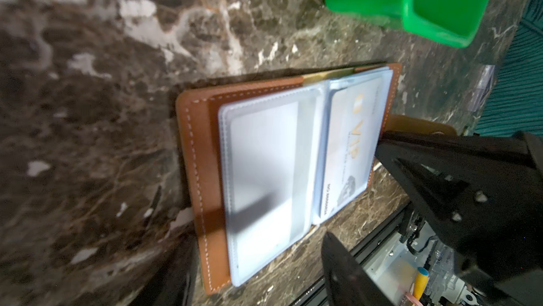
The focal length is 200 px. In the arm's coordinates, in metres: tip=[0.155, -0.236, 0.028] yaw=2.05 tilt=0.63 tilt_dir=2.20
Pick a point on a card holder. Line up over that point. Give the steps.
Card holder: pixel (207, 172)
Going straight down, the gripper lands at: (247, 233)
Offset right in the image ~ -0.016 m
Offset up in the image ~ 0.037 m
Image right, in the arm's axes = (cos(yaw), sin(yaw)) = (cos(2.05), sin(2.05)) = (-0.461, 0.887)
Image up, in the arm's axes = (-sin(yaw), cos(yaw)) = (-0.887, -0.461)
Move = offset right * image right + offset up * image up = -0.016 * (-0.461, 0.887) + 0.037 * (-0.887, -0.461) = (-0.025, -0.031) m
New position = tip + move = (0.155, -0.236) + (-0.025, -0.031) = (0.130, -0.267) m
Length of the move = sqrt((-0.025)**2 + (-0.031)**2) = 0.040 m
Lined up already (within 0.02 m)? 0.040 >= 0.02, so no
